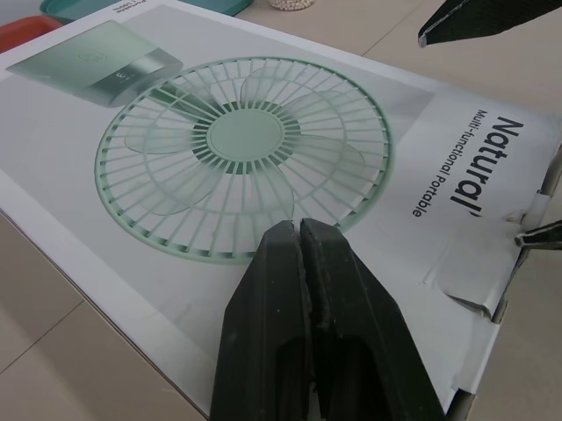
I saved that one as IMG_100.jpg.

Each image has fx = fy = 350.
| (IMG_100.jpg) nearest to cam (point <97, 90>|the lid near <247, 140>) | The lid near <247, 140> |
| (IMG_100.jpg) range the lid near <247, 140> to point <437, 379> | 0.094 metres |
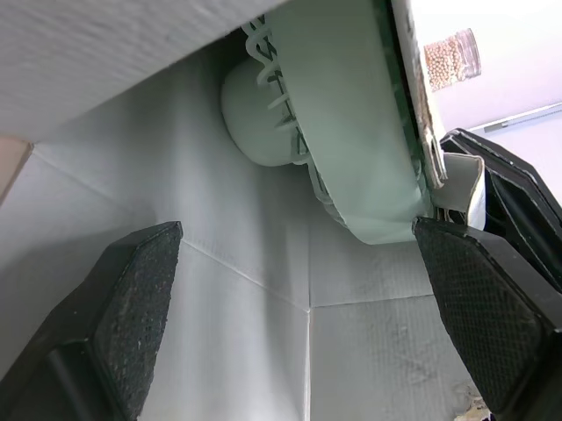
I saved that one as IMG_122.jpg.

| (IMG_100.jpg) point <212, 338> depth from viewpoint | 0.085 metres |
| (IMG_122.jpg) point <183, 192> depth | 0.121 metres |
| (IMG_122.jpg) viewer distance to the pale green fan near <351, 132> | 0.085 metres |
